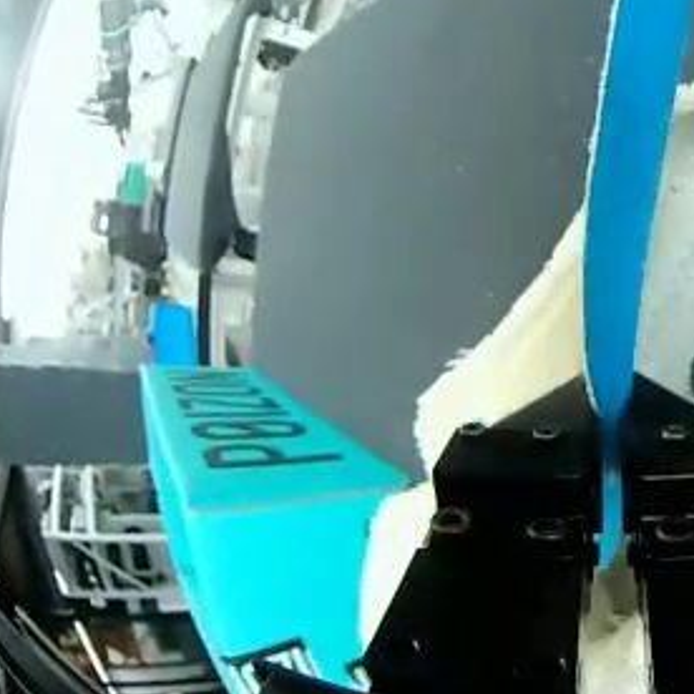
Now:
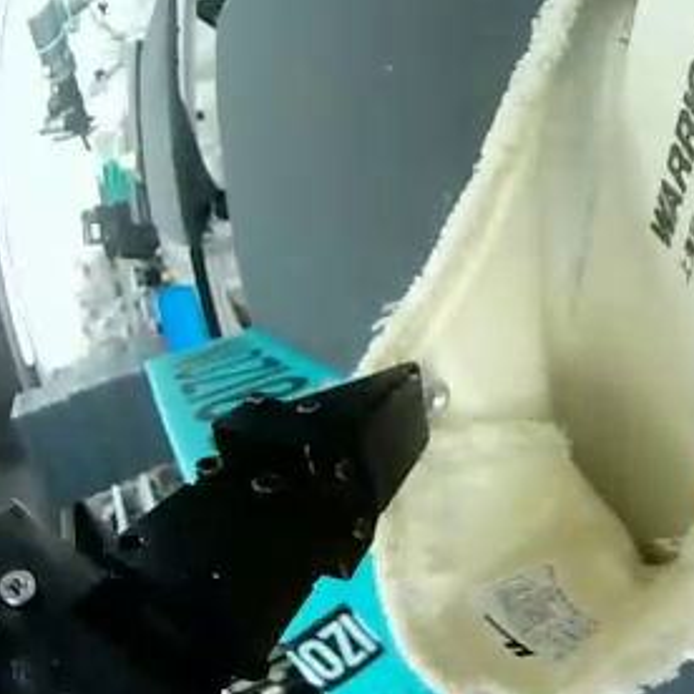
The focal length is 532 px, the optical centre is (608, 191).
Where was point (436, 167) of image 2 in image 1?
[477, 263]
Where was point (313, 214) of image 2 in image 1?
[345, 278]
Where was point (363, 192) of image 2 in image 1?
[401, 270]
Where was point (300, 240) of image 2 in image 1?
[327, 298]
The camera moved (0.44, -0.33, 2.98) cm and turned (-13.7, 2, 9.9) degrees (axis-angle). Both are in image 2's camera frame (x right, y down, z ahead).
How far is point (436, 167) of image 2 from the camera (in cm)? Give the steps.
Same point in image 1: (477, 263)
Lens distortion: too large to triangulate
Depth ≈ 23.1 cm
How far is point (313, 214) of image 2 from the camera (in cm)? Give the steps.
Same point in image 1: (345, 278)
Lens distortion: too large to triangulate
Depth ≈ 31.7 cm
